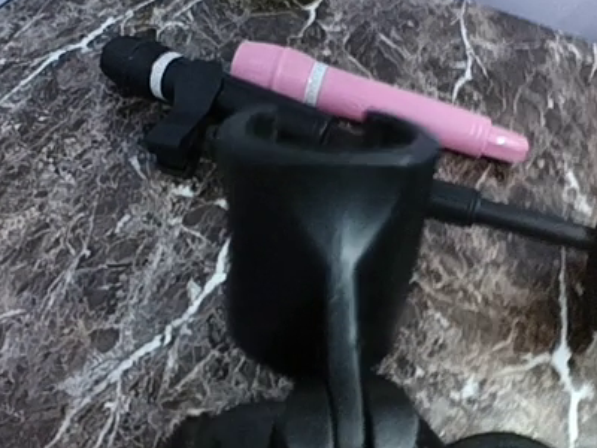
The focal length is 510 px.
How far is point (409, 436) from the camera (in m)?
0.07
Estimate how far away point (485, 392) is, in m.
0.26
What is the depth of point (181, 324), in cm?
27.4
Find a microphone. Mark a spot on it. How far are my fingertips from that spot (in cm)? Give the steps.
Where the fingertips would meet: pixel (301, 436), depth ~ 9.2 cm
Microphone: pixel (336, 91), depth ~ 36.9 cm
Forward = object depth - fingertip depth = 36.9 - 9.2 = 27.7 cm
Right of the fingertips ~ 3.2 cm
Down from the fingertips ~ -10.7 cm
Straight-line distance = sqrt(forward**2 + right**2 + down**2) = sqrt(27.7**2 + 3.2**2 + (-10.7)**2) = 29.9 cm
